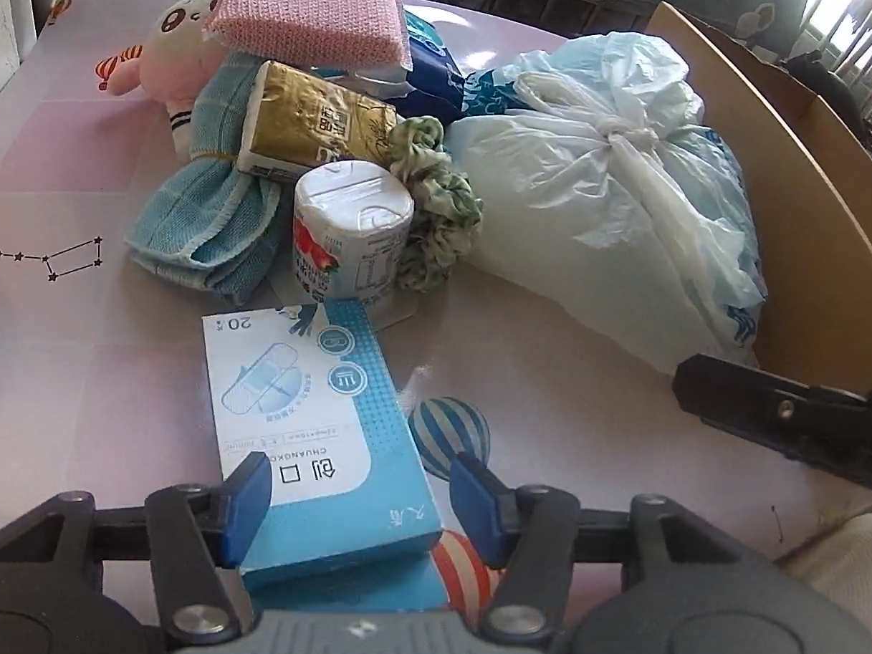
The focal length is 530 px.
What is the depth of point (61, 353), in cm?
21.1
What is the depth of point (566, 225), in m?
0.227
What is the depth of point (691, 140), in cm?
25.6
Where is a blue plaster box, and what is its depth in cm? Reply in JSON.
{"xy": [313, 424], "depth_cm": 17.1}
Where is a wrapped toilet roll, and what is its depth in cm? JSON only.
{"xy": [349, 231], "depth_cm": 20.4}
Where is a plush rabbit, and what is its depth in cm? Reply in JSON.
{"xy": [170, 51], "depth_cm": 26.8}
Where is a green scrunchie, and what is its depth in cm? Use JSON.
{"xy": [438, 209], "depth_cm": 22.4}
